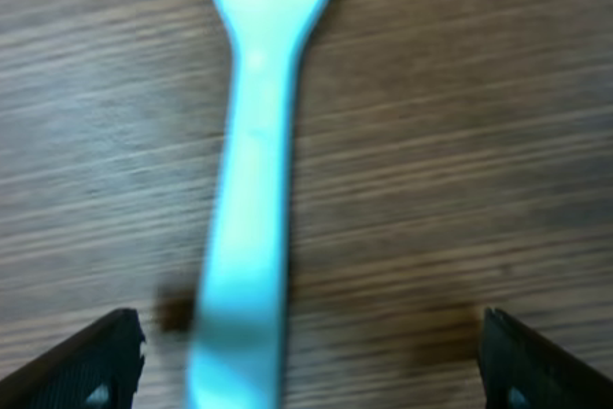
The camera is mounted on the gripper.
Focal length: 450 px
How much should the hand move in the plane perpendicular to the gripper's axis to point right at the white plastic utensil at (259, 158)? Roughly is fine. 11 mm left and 31 mm up, then it's aligned.
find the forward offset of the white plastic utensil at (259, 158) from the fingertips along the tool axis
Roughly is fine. Approximately 20 mm.
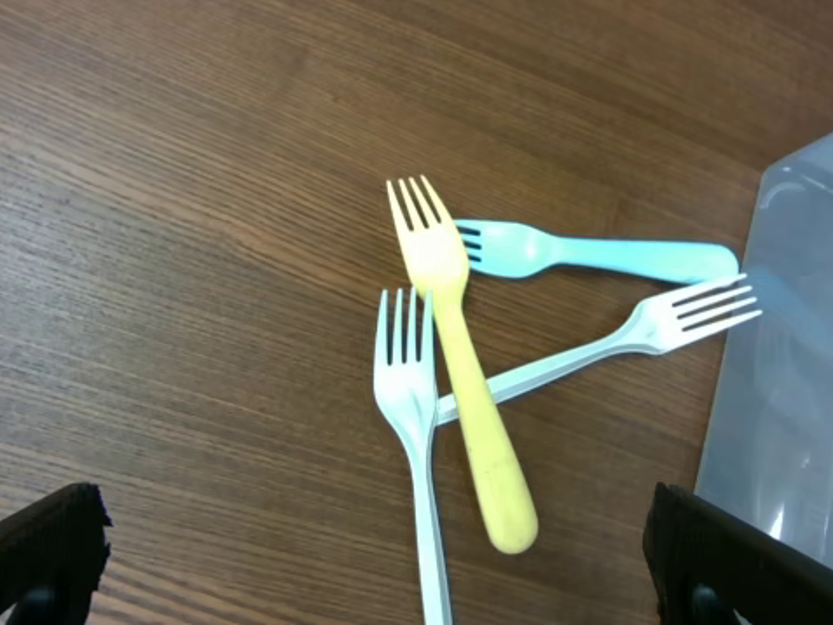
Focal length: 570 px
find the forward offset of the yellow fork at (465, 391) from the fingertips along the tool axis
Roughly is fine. Approximately 123 mm.
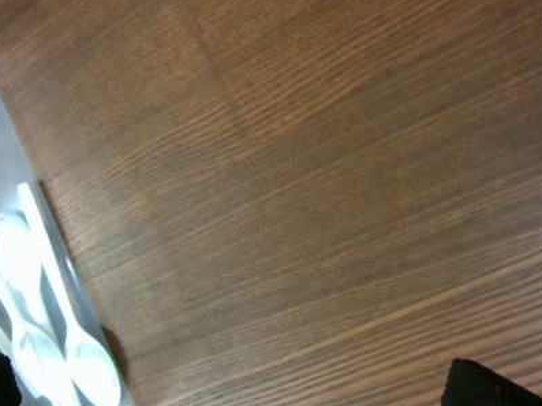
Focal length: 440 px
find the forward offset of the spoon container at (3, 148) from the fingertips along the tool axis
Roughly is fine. Approximately 221 mm.
